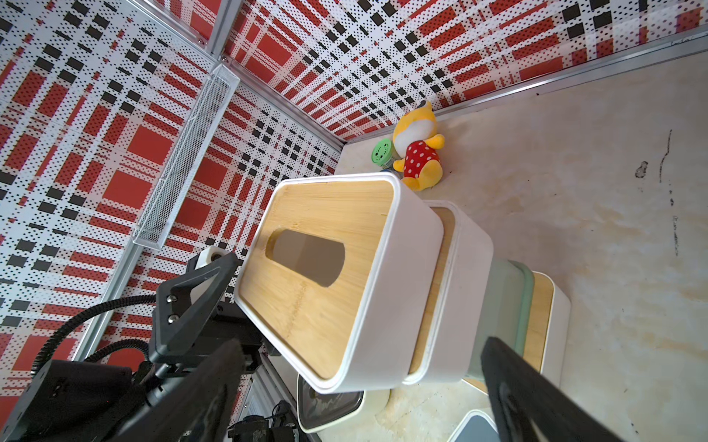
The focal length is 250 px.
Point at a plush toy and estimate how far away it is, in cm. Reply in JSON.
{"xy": [419, 140], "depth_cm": 52.8}
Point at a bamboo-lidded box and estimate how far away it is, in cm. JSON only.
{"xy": [335, 277], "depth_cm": 16.4}
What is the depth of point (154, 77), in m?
0.623
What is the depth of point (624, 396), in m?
0.253
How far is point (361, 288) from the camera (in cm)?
13.8
